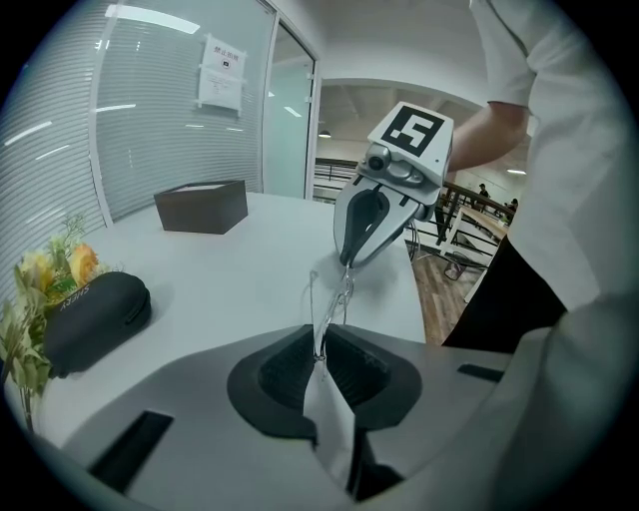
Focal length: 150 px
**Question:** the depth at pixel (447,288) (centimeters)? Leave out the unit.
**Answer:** 130.6

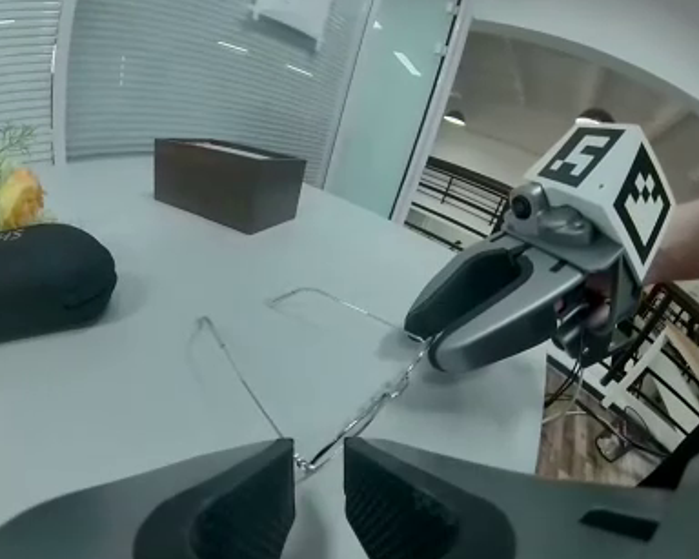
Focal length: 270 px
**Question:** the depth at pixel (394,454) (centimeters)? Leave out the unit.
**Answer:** 8.6

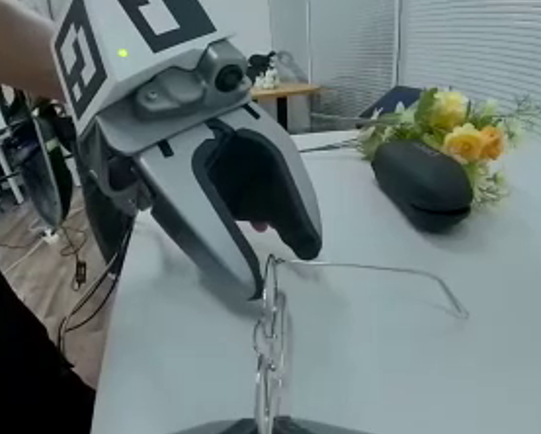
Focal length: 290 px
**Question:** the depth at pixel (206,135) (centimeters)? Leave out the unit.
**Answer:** 17.3

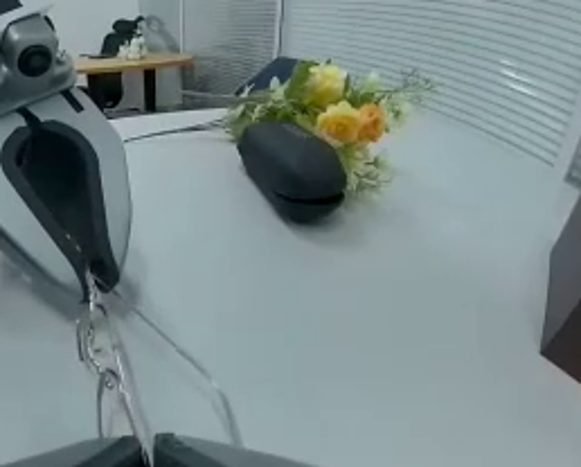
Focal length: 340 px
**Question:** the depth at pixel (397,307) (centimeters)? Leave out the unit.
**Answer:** 24.7

